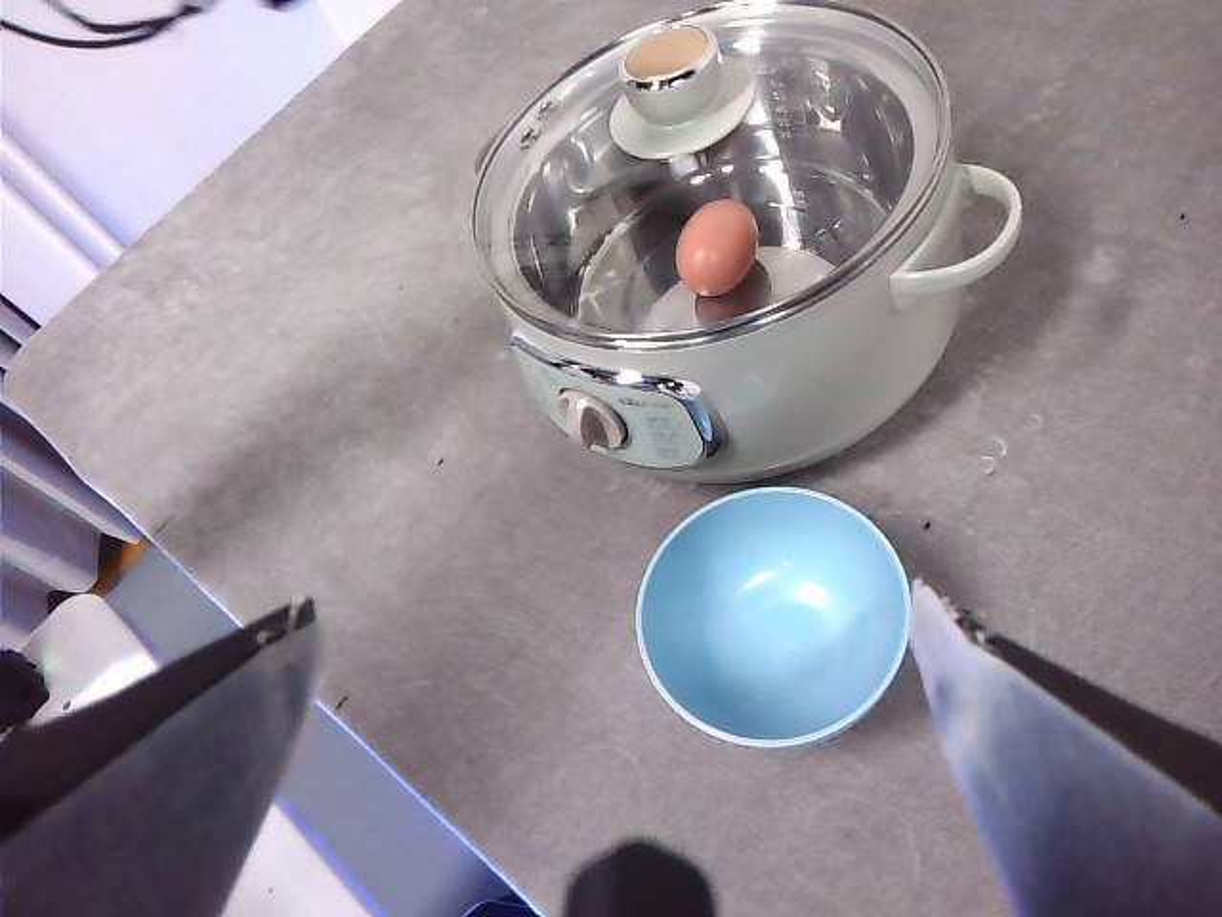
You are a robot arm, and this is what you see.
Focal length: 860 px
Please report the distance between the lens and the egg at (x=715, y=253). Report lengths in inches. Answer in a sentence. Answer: From the viewpoint of this photo, the egg at (x=715, y=253) is 18.2 inches away.
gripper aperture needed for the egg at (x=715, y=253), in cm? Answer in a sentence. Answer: Side to side, the width of the egg at (x=715, y=253) is about 4.2 centimeters.
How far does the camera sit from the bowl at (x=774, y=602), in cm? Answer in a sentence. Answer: From the lens, the bowl at (x=774, y=602) is about 42.6 centimeters away.
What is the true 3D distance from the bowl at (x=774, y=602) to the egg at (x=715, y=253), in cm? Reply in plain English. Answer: Straight-line distance, the bowl at (x=774, y=602) to the egg at (x=715, y=253): 18.7 centimeters.
